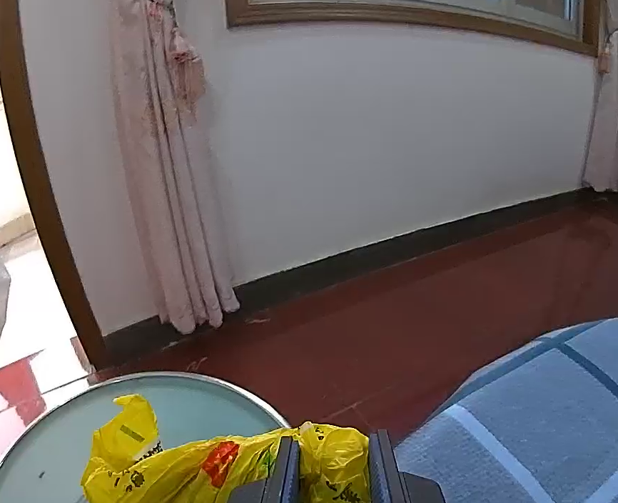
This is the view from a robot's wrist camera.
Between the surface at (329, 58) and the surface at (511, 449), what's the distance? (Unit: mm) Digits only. 1196
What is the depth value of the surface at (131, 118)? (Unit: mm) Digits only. 908
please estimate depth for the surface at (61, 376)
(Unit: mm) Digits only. 1195
